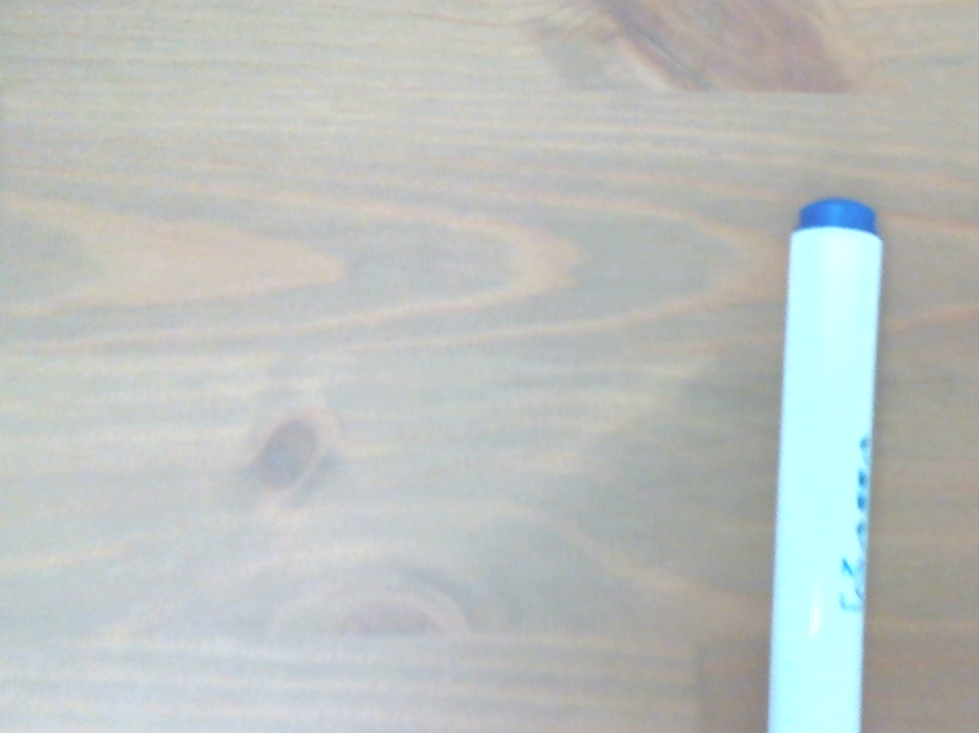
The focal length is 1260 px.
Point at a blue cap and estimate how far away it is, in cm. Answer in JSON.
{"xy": [838, 214], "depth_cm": 20.6}
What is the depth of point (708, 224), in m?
0.218
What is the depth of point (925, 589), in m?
0.214
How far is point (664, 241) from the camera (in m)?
0.217
